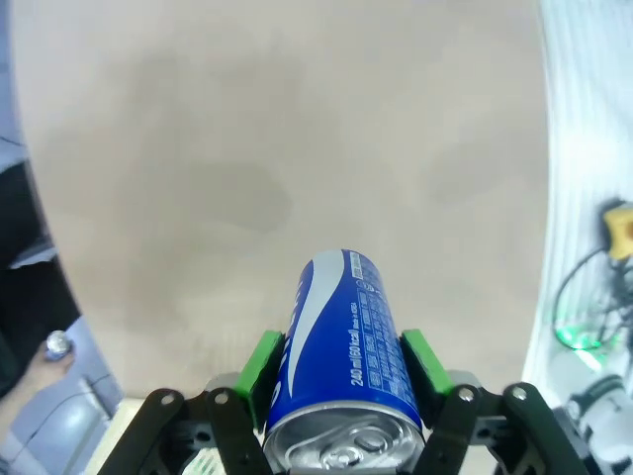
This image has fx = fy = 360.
The distance separating the blue can at (346, 346) and the surface at (219, 399) is roughly 1.7 inches.
The z-distance from the camera to the surface at (407, 317) is 15.7 inches.
The blue can at (346, 346) appears at a camera distance of 4.4 inches.
The direct distance between the surface at (407, 317) and the surface at (110, 240) works out to 14.1 inches.
Along the camera's viewing axis, the surface at (110, 240) is 14.7 inches out.
From the lens, the surface at (300, 113) is about 12.5 inches away.
